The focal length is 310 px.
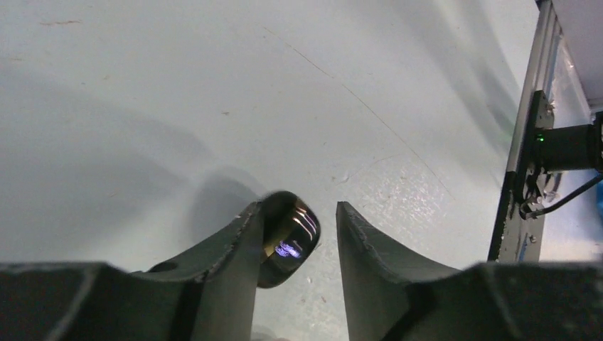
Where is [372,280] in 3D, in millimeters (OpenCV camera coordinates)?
(19, 30, 85)

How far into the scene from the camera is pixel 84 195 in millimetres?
134

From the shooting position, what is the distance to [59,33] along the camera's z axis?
13.3cm

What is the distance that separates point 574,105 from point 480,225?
47.5 centimetres

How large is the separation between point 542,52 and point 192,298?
26.19 inches

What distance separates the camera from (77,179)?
133 millimetres

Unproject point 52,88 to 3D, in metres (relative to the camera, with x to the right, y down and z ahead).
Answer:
(-0.108, -0.035, 0.130)

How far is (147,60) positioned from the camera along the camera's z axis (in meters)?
0.153

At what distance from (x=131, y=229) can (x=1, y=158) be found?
56mm

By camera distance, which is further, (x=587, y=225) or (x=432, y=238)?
(x=587, y=225)

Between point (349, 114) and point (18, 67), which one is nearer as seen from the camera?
point (18, 67)

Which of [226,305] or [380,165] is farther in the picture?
[380,165]

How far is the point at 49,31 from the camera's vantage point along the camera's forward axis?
5.14 inches

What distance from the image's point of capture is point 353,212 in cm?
13.0

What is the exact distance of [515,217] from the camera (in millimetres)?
407

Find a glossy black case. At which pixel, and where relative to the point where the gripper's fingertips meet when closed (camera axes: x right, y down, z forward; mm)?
(287, 238), offset (-7, 17, 17)

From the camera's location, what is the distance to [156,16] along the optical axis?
0.157 meters

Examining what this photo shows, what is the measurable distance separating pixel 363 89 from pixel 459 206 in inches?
7.02
